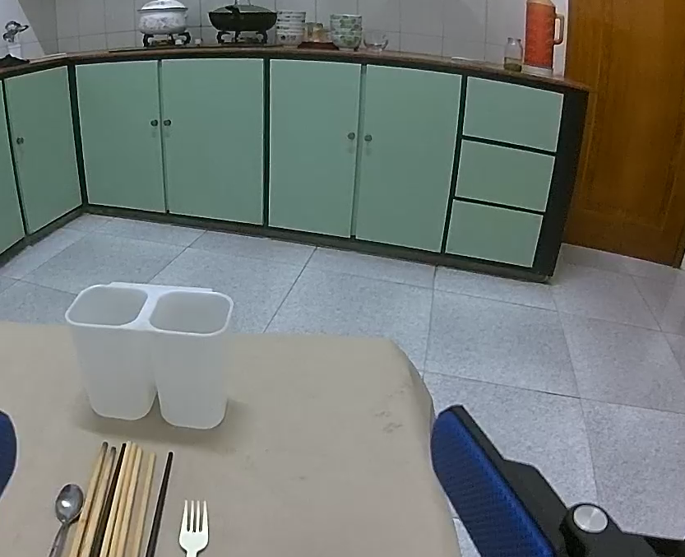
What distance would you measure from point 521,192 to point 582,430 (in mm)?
910

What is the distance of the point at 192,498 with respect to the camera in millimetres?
401

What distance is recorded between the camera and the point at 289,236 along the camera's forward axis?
2.111m

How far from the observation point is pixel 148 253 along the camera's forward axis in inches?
75.27

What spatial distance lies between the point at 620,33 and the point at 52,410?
2.509 metres

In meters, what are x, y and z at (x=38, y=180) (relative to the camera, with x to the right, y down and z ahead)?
(-1.278, -0.428, 1.841)

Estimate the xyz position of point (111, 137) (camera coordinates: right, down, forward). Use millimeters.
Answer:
(-1018, -644, 2038)

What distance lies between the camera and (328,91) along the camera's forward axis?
1780 millimetres

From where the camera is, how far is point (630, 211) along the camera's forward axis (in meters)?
2.250

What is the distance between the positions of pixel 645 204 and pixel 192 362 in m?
2.507

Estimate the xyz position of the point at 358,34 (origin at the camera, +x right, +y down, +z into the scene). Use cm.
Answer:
(9.7, -92.2, 178.1)

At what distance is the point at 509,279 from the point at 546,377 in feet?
2.023

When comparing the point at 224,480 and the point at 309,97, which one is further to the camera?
the point at 309,97

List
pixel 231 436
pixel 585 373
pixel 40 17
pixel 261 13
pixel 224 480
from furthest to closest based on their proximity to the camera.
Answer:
1. pixel 40 17
2. pixel 261 13
3. pixel 585 373
4. pixel 231 436
5. pixel 224 480

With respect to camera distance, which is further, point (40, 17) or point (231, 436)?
point (40, 17)

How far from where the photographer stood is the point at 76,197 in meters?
2.143

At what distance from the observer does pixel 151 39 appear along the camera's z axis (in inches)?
78.99

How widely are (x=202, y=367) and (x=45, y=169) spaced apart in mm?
1925

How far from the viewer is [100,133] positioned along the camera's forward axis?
203.2 centimetres

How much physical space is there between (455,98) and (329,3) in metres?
0.870

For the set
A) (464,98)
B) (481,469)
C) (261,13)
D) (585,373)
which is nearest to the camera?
(481,469)

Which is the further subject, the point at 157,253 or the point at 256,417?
the point at 157,253

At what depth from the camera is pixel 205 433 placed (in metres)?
0.475
